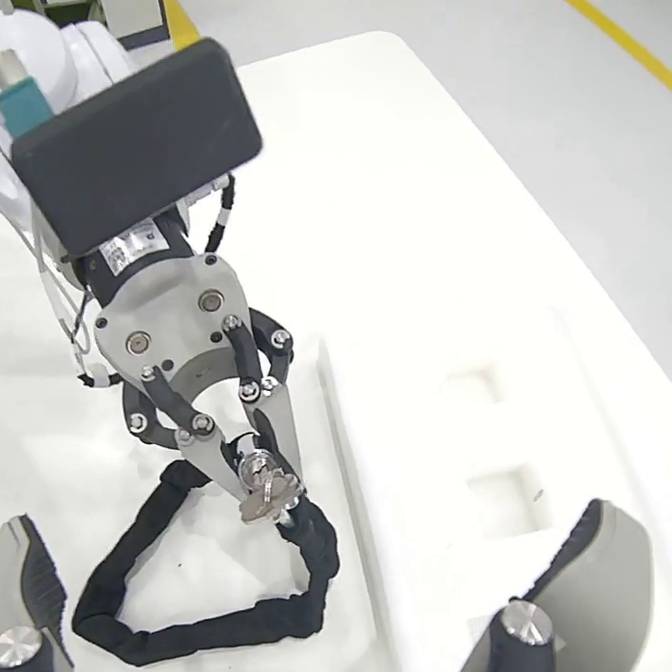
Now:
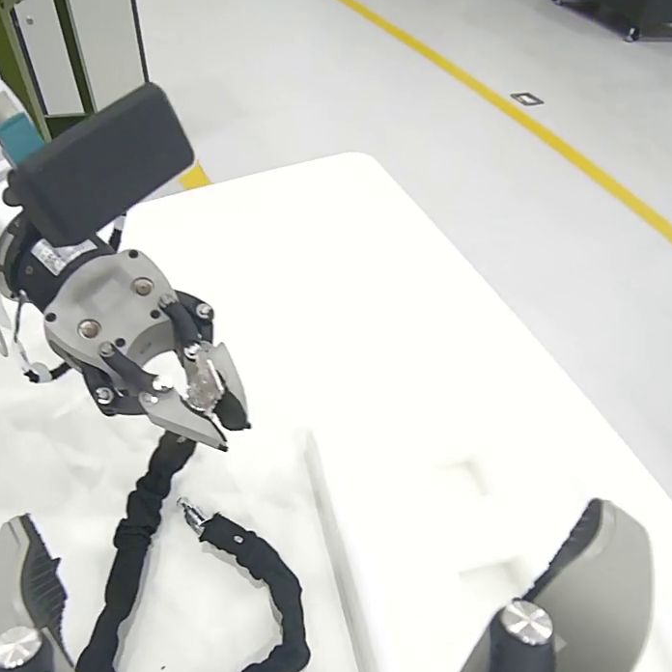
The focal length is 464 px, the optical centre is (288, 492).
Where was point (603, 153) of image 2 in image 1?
[658, 42]
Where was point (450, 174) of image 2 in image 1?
[486, 63]
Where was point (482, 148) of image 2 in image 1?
[523, 33]
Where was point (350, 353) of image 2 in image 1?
[366, 258]
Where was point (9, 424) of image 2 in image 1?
[24, 335]
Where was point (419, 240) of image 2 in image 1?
[443, 133]
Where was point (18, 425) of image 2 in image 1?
[33, 336]
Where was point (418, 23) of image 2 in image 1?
out of view
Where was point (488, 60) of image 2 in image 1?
out of view
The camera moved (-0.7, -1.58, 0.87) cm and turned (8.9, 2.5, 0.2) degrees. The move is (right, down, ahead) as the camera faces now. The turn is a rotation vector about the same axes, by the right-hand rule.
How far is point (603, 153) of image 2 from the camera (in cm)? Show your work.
In image 1: (658, 42)
Lens distortion: too large to triangulate
Depth by eye ≈ 175.7 cm
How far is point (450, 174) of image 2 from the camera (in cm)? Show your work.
In image 1: (486, 63)
Lens distortion: too large to triangulate
Depth by eye ≈ 165.3 cm
